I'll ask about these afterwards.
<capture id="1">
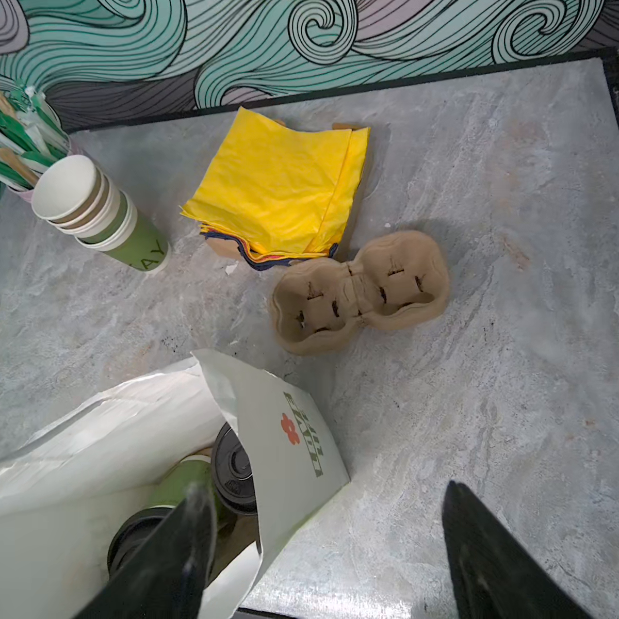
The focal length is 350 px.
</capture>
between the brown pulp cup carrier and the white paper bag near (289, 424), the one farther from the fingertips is the brown pulp cup carrier.
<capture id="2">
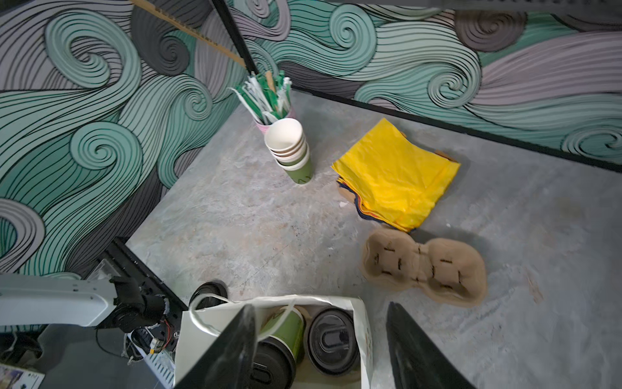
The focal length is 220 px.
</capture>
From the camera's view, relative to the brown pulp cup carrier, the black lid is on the left.
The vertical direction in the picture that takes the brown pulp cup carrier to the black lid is down.
